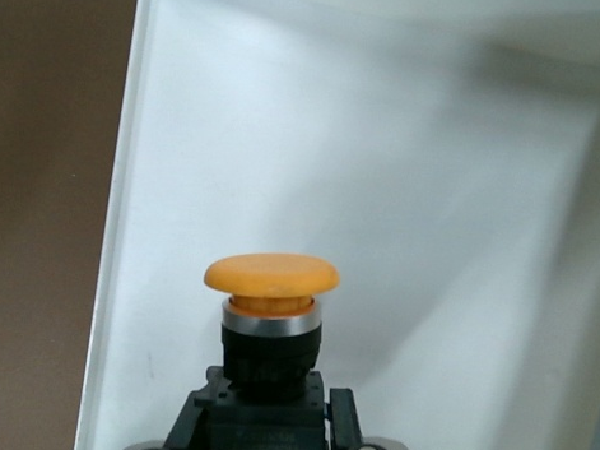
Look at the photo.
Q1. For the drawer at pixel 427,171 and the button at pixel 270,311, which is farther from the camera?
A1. the drawer

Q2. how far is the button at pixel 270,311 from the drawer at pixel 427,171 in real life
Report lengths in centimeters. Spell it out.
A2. nine centimetres

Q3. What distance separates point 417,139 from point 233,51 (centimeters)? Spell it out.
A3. eight centimetres

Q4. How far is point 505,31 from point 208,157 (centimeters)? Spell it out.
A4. eleven centimetres

